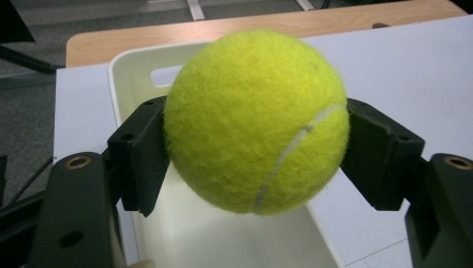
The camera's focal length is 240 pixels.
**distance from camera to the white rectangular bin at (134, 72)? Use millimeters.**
208 millimeters

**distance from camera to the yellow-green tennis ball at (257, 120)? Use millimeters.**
58 millimeters

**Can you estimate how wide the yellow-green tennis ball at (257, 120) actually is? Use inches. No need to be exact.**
2 inches

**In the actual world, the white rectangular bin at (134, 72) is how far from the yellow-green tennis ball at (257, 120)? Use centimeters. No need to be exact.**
18 centimeters

